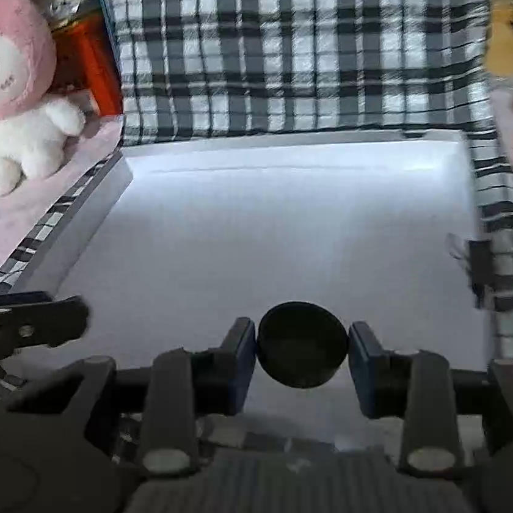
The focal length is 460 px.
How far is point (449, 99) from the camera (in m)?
0.408
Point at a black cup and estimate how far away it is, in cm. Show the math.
Location: (300, 348)
Edges: (298, 388), (305, 302)
Size in the image = √((305 - 298)² + (388 - 302)²) = 86 px
Physical size ≈ 2.9 cm
Depth = focal length × physical size / size in the image = 460 × 2.9 / 86 = 15.5 cm
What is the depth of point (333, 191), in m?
0.345
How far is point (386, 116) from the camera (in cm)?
42.8
